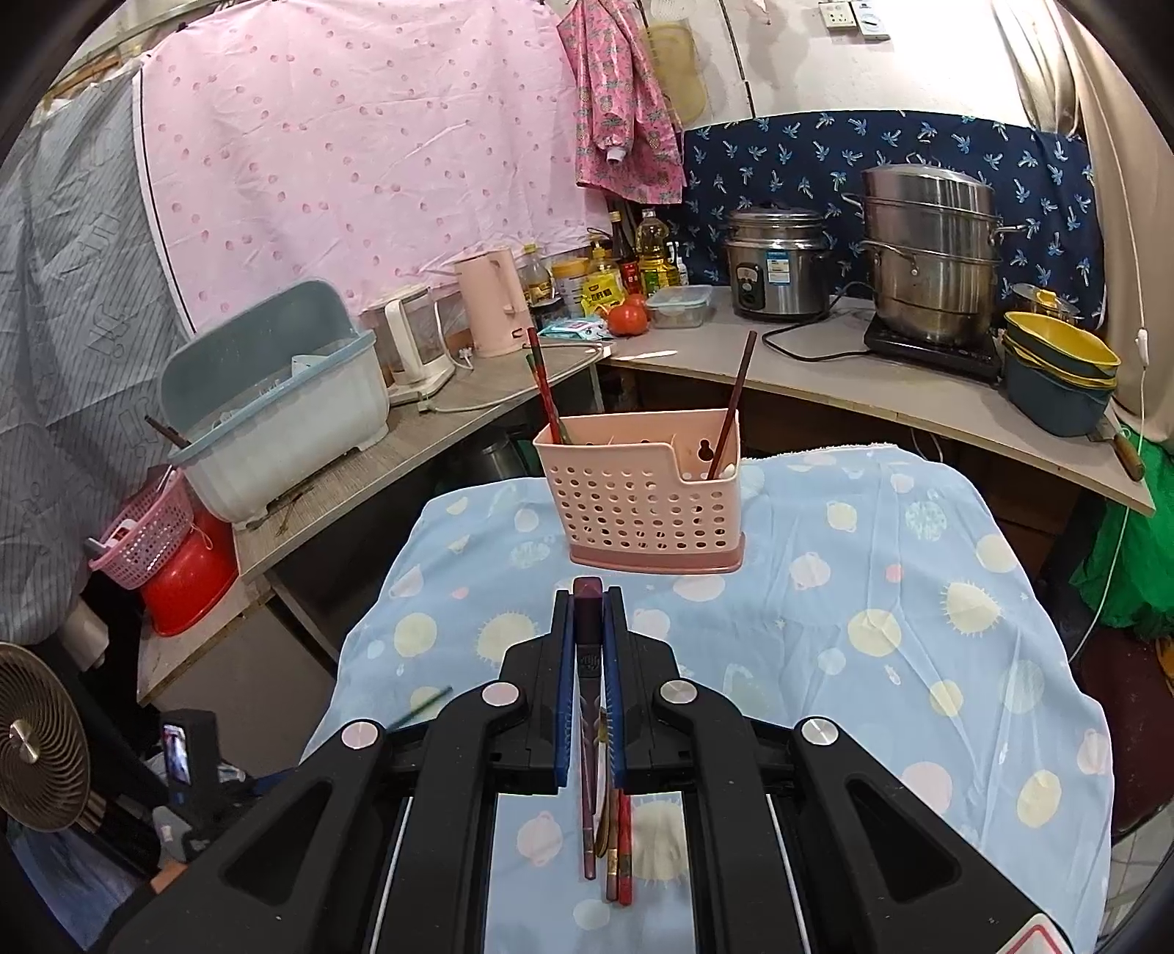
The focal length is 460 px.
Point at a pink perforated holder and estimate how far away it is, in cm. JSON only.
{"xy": [646, 500], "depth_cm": 41.2}
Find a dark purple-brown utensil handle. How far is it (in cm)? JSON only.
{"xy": [589, 624], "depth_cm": 11.6}
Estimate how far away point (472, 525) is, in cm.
57.2
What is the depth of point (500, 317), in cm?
95.5
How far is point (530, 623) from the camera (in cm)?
43.5
